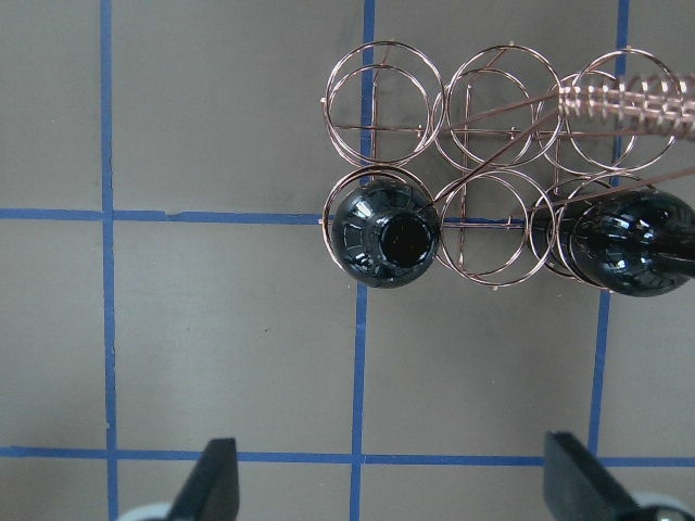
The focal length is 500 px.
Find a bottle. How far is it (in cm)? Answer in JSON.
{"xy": [384, 232], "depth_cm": 22.7}
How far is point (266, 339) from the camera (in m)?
0.490
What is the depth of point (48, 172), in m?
0.471
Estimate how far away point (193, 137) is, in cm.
47.0
